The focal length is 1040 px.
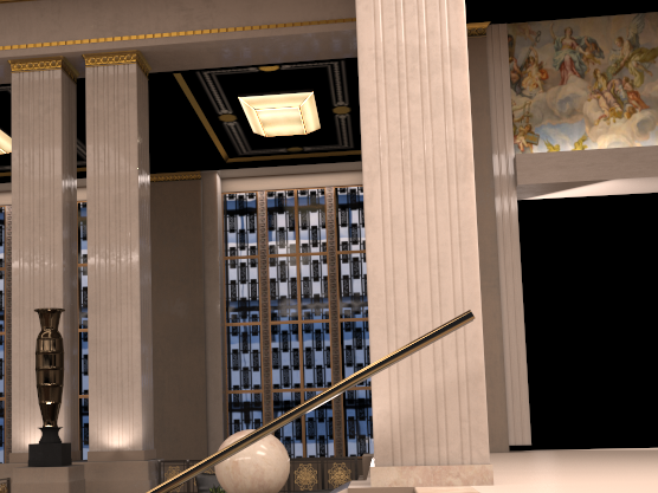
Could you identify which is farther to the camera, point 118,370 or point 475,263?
point 118,370

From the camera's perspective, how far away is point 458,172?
266 inches

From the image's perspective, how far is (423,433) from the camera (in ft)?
21.4

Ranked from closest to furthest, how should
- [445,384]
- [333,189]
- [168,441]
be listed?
1. [445,384]
2. [168,441]
3. [333,189]

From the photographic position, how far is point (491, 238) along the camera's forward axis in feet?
43.3

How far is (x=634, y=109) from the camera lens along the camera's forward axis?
1343 centimetres

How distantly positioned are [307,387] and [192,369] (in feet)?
7.48

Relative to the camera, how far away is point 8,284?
68.6 ft

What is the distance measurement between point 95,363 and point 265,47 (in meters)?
4.74

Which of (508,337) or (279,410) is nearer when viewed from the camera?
(508,337)

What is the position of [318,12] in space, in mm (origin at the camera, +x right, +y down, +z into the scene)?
(-144, -2997, 13611)

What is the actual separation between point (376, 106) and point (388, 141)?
9.5 inches

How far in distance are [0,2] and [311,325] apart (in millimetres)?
9175

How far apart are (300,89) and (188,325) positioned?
585 centimetres

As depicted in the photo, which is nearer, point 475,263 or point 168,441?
point 475,263

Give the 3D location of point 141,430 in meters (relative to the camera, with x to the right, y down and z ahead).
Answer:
(-2.38, 2.34, 12.99)

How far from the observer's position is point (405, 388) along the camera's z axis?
655 centimetres

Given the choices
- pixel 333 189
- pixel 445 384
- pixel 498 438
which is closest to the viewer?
pixel 445 384

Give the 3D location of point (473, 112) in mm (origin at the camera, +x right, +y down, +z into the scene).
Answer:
(1799, -1667, 13458)

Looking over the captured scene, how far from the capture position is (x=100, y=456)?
12.9 metres

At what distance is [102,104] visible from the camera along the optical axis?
1374cm

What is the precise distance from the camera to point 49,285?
1337 centimetres

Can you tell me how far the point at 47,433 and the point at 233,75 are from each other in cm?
627
